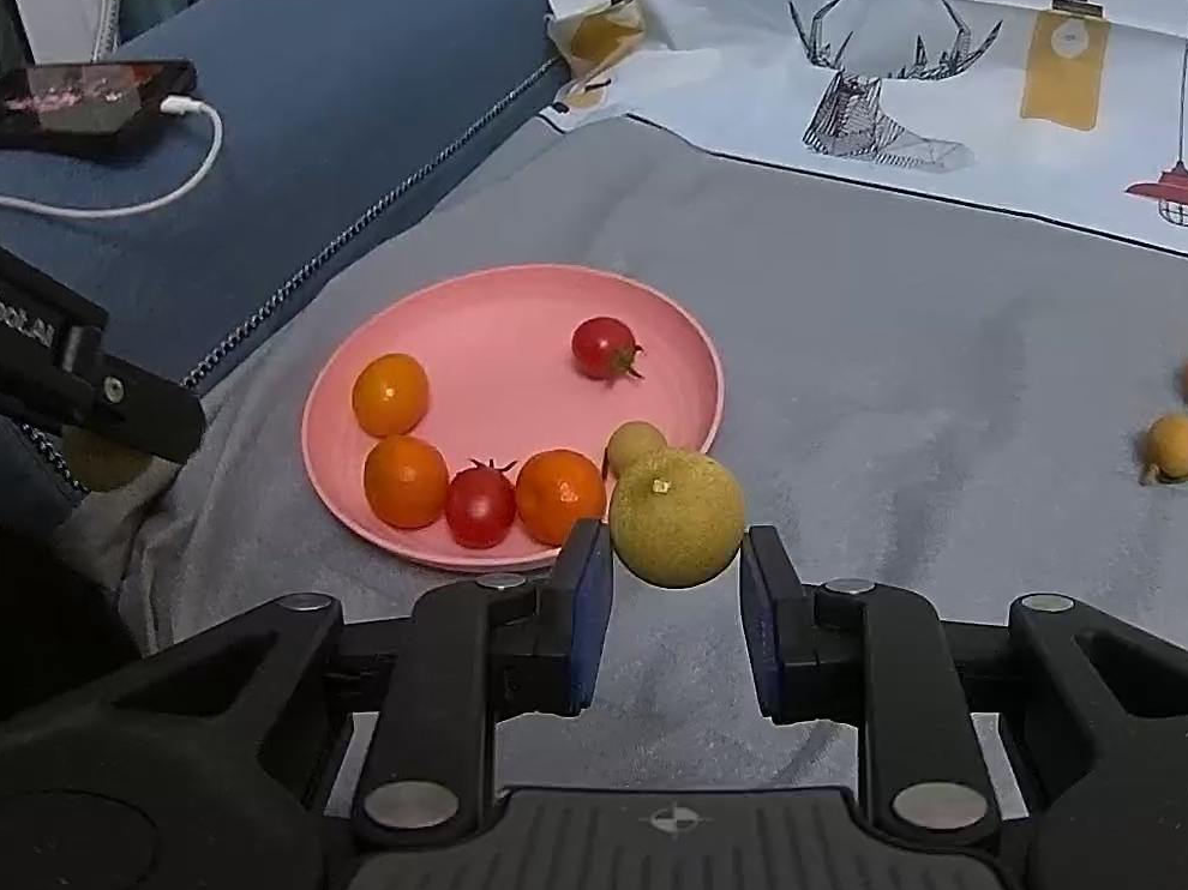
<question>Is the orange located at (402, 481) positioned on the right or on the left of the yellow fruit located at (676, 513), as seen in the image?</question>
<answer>left</answer>
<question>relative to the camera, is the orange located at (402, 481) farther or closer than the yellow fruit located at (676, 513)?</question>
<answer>farther</answer>
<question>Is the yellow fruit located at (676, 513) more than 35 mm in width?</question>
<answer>no</answer>
